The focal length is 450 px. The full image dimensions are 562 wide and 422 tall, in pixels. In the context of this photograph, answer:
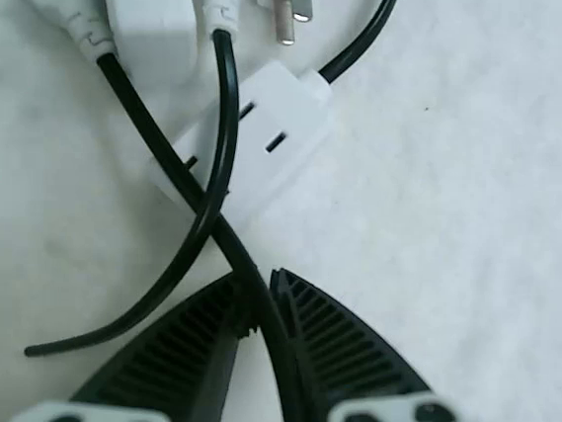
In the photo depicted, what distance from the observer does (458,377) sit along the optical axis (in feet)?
0.436

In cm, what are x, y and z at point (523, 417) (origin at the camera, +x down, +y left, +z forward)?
(6.1, -7.1, 13.3)

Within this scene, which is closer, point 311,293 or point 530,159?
point 311,293

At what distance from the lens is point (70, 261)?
0.428 feet

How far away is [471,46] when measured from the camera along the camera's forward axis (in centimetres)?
14.1

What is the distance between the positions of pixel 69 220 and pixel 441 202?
0.111 m

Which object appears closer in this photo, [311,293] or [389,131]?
[311,293]

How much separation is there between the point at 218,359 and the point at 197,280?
0.039 m

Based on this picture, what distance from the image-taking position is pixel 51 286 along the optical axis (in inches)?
5.10

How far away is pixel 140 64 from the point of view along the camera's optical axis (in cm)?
12.1

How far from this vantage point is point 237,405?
13.0 cm

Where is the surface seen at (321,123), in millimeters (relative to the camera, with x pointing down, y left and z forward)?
(-24, -11, 123)

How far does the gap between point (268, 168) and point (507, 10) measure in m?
0.093

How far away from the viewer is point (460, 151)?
0.138 metres

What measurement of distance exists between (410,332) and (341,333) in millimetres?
42

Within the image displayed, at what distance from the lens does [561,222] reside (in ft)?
0.451

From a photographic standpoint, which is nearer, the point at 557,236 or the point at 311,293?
the point at 311,293

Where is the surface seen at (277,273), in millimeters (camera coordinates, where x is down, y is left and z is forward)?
(18, 1, 128)

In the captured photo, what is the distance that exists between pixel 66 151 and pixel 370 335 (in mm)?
100

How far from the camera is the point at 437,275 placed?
0.135 metres

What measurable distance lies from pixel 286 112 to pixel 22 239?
0.085 meters
